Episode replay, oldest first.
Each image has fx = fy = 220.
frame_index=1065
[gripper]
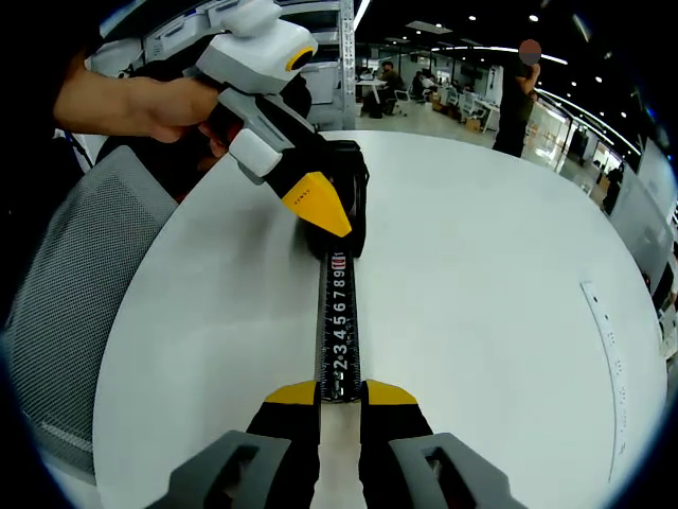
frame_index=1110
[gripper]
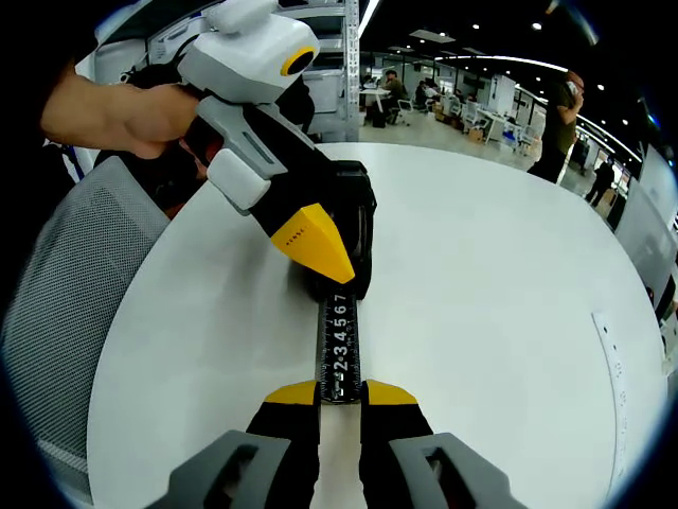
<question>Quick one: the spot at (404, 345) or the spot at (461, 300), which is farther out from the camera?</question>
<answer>the spot at (461, 300)</answer>
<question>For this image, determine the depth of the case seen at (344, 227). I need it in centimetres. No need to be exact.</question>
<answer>15 cm</answer>
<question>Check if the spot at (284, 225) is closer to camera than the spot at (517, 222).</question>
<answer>yes</answer>
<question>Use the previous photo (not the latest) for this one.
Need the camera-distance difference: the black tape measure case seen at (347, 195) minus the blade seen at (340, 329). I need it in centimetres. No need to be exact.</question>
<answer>5 cm</answer>
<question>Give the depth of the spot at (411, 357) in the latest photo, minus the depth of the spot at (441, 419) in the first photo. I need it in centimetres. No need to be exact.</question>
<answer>3 cm</answer>
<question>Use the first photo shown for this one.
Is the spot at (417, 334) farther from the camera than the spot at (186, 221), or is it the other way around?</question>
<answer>the spot at (186, 221)</answer>
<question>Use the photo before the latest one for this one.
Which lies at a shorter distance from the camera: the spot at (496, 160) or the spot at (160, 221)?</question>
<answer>the spot at (160, 221)</answer>
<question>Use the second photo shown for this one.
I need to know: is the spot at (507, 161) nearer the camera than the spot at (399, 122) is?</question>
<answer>yes</answer>
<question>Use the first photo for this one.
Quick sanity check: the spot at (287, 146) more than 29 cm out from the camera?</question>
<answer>no</answer>
